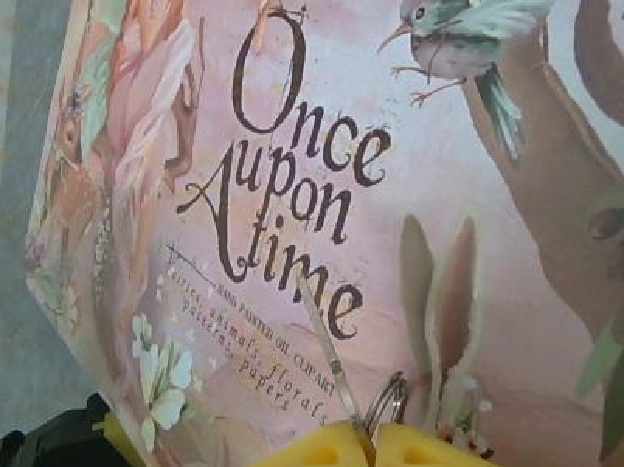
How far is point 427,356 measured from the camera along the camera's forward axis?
0.099m

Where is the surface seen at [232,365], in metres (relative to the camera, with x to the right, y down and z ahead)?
(-0.018, 0.030, 0.141)

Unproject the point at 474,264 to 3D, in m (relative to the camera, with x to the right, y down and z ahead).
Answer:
(0.025, 0.005, 0.093)

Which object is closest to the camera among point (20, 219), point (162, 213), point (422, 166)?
point (422, 166)

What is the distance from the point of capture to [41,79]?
553 millimetres

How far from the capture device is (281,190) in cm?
13.0

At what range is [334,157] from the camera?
0.118 meters

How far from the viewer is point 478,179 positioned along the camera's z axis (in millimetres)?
93

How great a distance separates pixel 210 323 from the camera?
0.489 feet

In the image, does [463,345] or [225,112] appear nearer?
[463,345]

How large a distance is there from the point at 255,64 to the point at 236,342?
6.3 centimetres

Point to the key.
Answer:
(334, 354)

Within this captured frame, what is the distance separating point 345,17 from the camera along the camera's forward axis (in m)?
0.116

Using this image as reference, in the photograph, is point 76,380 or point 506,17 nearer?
point 506,17

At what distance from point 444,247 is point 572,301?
2.3 centimetres

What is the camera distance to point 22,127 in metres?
0.588

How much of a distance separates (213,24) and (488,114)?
8.6 cm

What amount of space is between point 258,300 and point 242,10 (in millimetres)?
67
